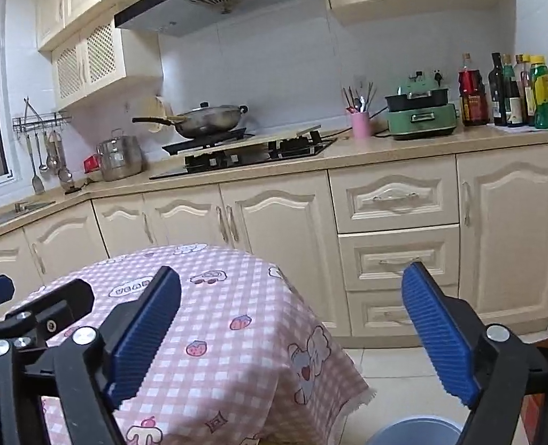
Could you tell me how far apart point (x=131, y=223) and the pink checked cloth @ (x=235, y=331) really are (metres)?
About 1.216m
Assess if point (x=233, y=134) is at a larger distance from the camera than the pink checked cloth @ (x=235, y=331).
Yes
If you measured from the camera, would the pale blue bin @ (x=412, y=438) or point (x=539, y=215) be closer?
The pale blue bin @ (x=412, y=438)
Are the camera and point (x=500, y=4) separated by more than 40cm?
Yes
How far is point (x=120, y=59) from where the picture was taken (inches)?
About 57.7in
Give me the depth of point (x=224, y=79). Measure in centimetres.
About 161.7cm
